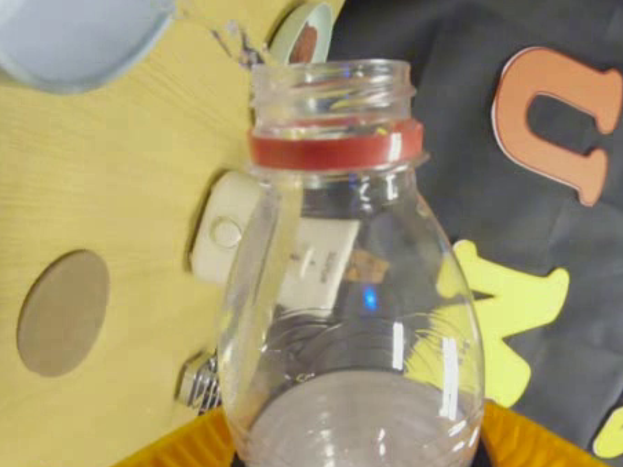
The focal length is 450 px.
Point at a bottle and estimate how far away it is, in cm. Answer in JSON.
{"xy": [352, 349], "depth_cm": 8.5}
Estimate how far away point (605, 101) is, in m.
0.87
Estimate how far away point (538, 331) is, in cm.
87.8
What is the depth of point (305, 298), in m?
0.09
